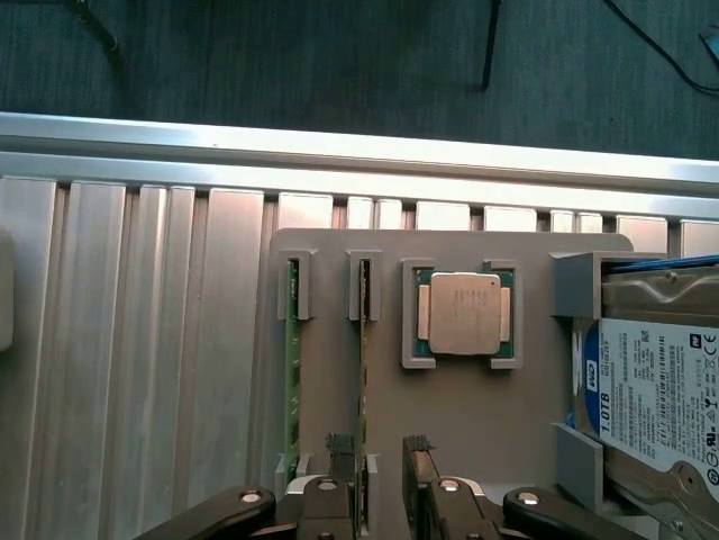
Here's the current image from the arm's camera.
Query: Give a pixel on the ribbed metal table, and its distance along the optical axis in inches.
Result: (x=135, y=371), 9.8 inches
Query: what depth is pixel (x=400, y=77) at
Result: 44.7 inches
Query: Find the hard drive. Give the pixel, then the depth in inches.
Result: (x=657, y=388), 6.9 inches
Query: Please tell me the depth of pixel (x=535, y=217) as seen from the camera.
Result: 10.2 inches
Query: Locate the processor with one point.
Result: (x=465, y=313)
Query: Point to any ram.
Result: (x=362, y=371)
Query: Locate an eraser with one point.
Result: There isn't an eraser in this view.
